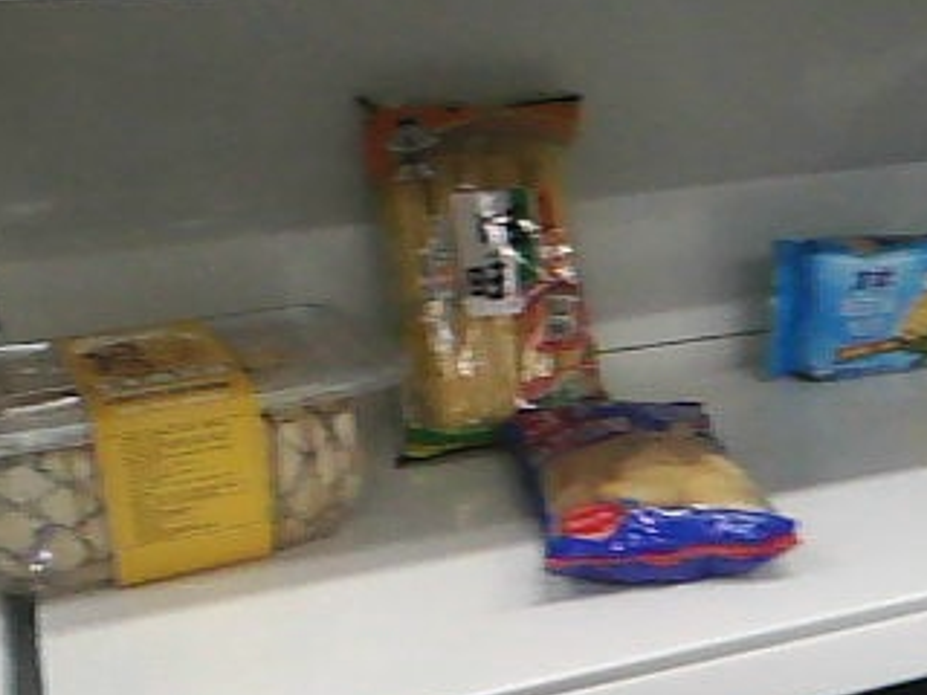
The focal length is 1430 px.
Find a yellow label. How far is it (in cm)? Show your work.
Pixel: (183, 450)
Opposite edges: (98, 464), (261, 423)
Size in the image = sqrt((261 - 98)^2 + (464 - 423)^2) = 168 px
Physical size: about 7.4 cm
Depth = focal length * physical size / size in the image = 1430 * 7.4 / 168 = 63.0 cm
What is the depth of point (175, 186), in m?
0.823
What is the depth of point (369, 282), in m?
0.882
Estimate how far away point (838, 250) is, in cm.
89.6
